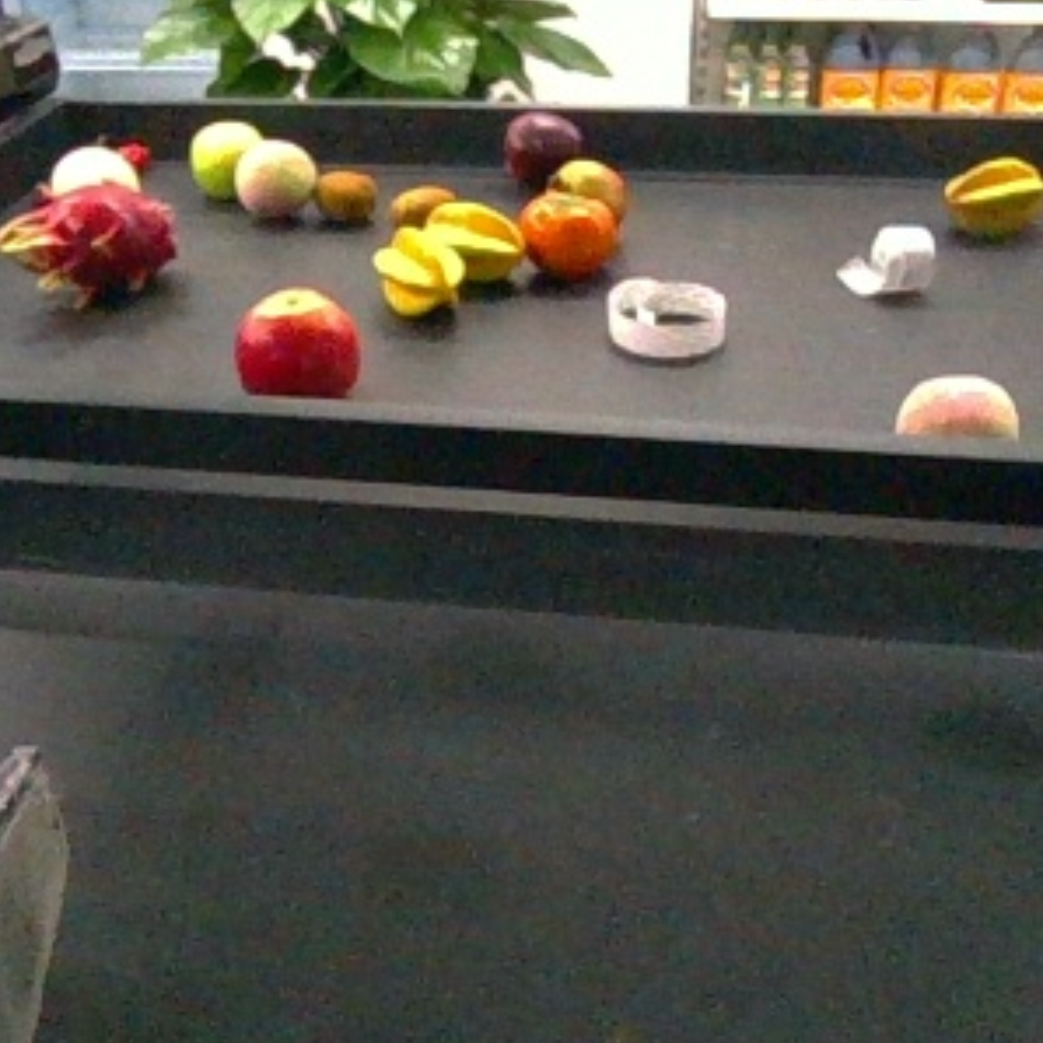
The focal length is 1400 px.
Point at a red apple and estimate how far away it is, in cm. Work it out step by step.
Position in the image: (295, 334)
Edge pixels: (236, 343), (358, 343)
Apparent size = 358 - 236 = 122 px
Actual size ≈ 9.3 cm
Depth = focal length · actual size / apparent size = 1400 · 9.3 / 122 = 106.7 cm
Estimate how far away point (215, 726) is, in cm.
75.9
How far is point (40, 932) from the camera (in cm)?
9.6
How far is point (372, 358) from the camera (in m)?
1.15
